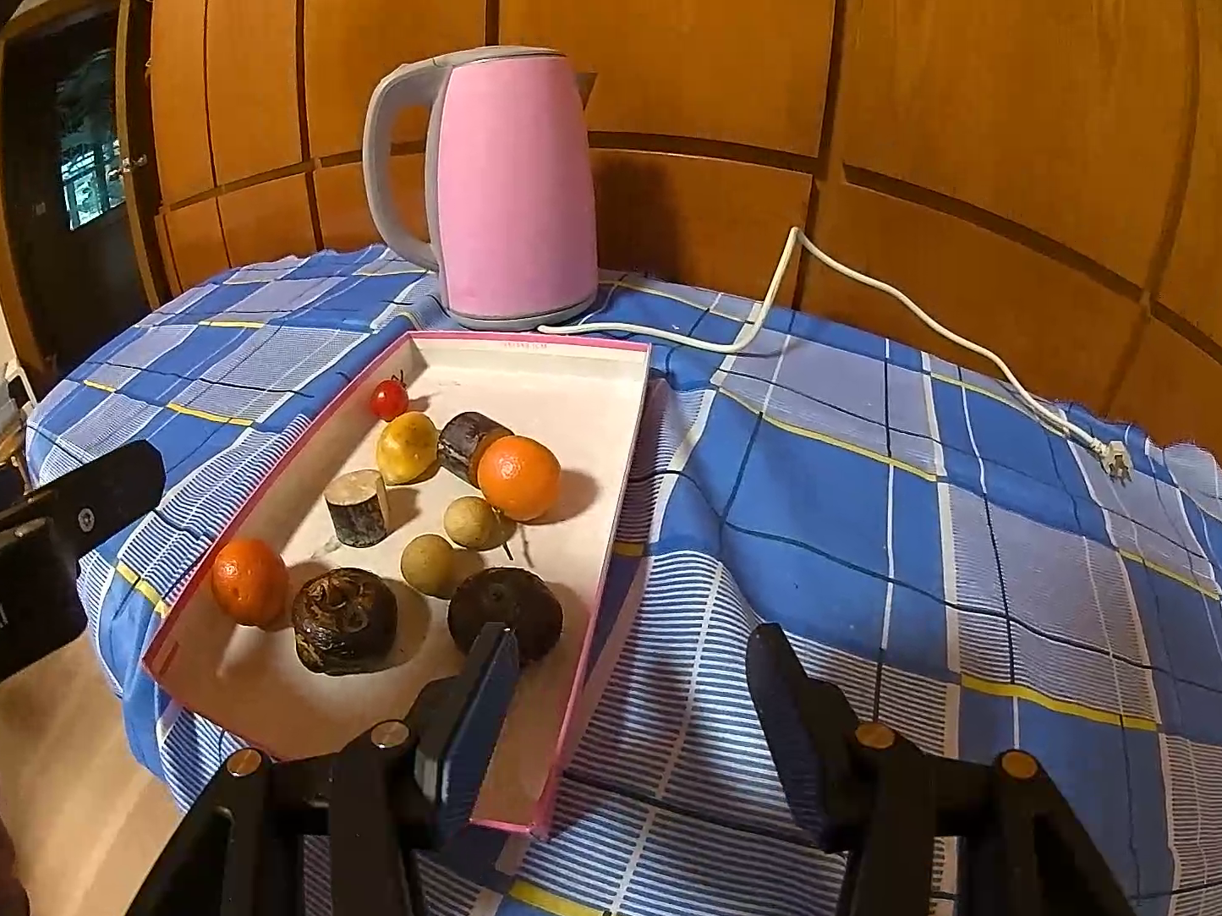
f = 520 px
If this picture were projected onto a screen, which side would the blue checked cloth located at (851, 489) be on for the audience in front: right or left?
right

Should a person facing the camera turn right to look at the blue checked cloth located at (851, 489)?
no

